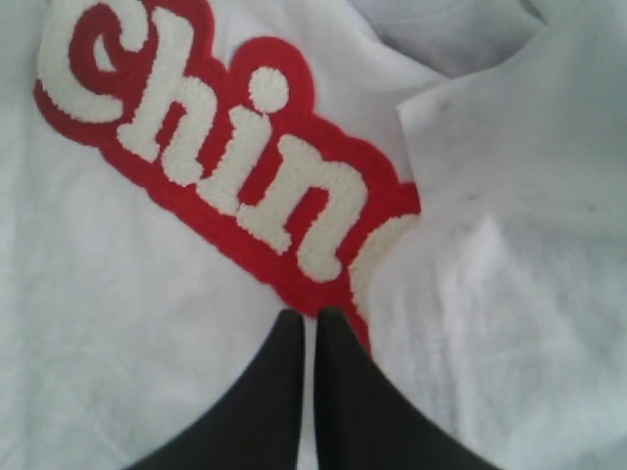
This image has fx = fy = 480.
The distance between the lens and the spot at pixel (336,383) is 8.3 centimetres.
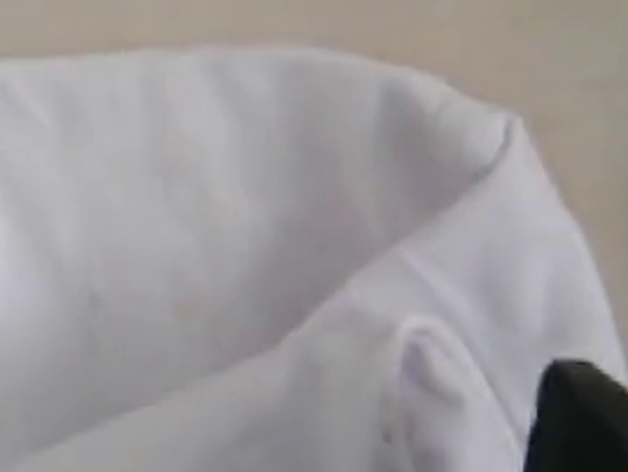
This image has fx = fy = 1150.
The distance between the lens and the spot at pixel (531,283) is 15.4 centimetres.
